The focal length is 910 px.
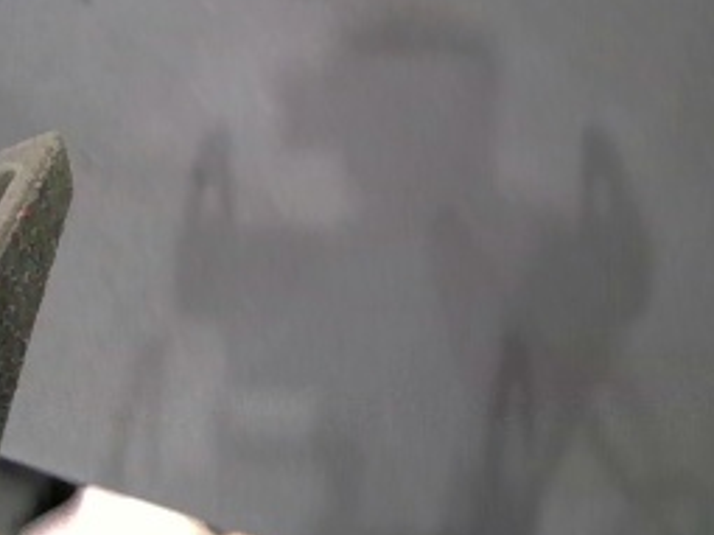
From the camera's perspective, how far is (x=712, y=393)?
0.268 meters

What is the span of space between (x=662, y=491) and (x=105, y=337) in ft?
0.561

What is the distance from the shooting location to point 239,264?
10.29 inches

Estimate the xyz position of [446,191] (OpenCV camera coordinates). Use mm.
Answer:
(25, -21, 254)

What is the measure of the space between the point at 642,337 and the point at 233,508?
131 millimetres

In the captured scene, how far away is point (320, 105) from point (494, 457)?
11.6 cm

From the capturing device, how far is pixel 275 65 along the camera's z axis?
0.246m

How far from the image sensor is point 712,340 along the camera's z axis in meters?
0.264

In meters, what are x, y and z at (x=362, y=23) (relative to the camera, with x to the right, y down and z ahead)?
(0.001, -0.066, 0.243)

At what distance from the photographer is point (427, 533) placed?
0.282 m

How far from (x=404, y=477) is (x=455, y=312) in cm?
5.4

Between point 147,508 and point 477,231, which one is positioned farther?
point 147,508

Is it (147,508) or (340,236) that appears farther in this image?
(147,508)

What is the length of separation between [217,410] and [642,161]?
14.2 cm

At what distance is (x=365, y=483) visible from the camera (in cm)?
27.8

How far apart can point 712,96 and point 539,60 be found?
4.8 centimetres

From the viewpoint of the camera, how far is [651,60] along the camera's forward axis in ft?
0.798

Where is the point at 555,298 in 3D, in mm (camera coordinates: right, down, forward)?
(56, 8, 262)

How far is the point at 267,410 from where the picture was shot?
0.894 ft

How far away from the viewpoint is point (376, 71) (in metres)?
0.246
